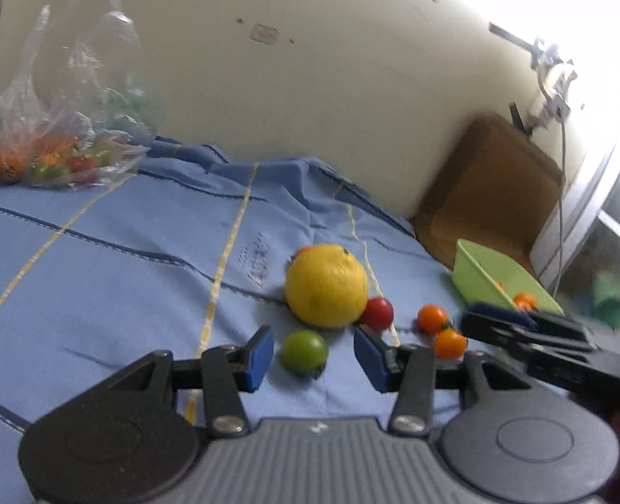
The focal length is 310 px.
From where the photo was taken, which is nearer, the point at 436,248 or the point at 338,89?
the point at 338,89

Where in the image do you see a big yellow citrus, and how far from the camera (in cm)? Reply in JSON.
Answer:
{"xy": [326, 290], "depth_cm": 21.1}

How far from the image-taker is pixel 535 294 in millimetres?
391

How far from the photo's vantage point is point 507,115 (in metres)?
0.444

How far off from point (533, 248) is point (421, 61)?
1.878 ft

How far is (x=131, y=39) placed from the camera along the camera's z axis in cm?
21.4

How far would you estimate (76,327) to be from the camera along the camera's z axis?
0.148 m

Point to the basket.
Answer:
[492, 275]

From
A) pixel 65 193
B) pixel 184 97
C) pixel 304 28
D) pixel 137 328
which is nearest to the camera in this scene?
pixel 137 328

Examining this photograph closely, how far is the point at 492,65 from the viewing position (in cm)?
38.7

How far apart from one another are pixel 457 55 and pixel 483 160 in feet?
0.634

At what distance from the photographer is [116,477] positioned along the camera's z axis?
0.118ft

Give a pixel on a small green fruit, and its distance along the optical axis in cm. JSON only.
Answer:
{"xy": [304, 350], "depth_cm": 18.3}

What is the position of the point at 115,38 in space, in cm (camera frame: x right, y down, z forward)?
(-19.7, -21.7, 20.4)

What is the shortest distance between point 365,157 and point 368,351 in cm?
40.7

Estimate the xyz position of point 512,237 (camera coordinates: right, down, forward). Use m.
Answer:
(0.464, -0.036, 0.592)

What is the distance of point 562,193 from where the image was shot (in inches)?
21.57

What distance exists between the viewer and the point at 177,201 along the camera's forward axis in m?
0.316

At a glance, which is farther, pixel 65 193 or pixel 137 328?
pixel 65 193

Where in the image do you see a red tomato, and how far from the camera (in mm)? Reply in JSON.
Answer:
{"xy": [378, 313], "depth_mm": 243}

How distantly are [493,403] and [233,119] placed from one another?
1.463ft

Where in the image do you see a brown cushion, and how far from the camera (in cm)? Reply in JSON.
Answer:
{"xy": [488, 193], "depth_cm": 50.9}
